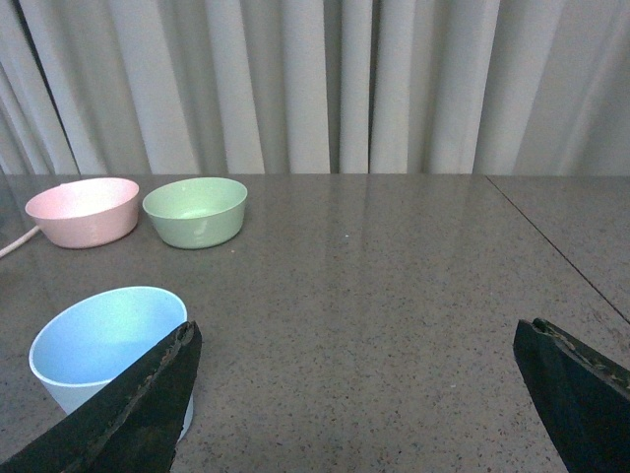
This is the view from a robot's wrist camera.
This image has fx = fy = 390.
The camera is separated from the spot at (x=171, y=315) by 23 centimeters.
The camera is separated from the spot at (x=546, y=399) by 9 centimeters.
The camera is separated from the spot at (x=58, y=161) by 63 centimeters.
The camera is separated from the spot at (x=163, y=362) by 8 centimeters.
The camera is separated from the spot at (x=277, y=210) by 51 centimeters.
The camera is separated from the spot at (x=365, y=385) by 27 centimeters.
